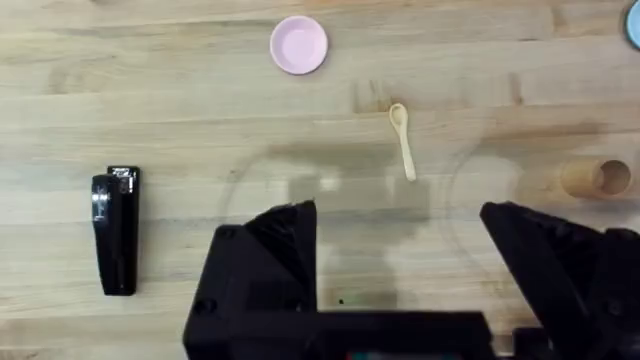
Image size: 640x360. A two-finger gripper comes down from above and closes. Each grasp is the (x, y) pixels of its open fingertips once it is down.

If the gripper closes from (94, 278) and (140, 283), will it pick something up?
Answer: No

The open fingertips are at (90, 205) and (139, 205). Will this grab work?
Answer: Yes

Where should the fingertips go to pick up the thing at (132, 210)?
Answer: [[91, 242], [139, 226]]

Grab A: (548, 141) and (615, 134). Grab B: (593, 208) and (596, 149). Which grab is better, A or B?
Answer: B

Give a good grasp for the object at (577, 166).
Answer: [[593, 206], [596, 150]]

